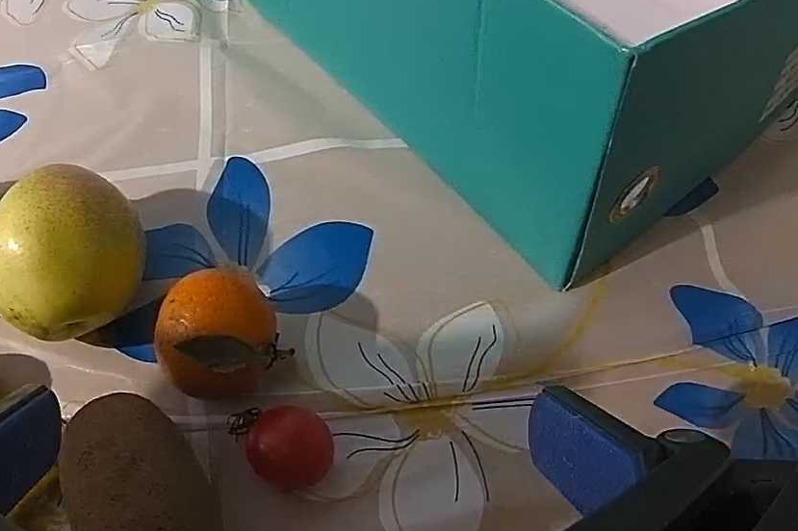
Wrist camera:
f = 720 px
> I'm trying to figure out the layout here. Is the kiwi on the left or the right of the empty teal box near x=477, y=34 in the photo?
Left
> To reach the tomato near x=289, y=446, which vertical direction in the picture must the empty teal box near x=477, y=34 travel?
Down
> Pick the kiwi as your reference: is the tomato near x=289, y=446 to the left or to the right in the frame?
Right
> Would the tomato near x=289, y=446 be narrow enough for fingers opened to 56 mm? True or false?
True
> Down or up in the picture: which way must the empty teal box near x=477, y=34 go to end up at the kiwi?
Down
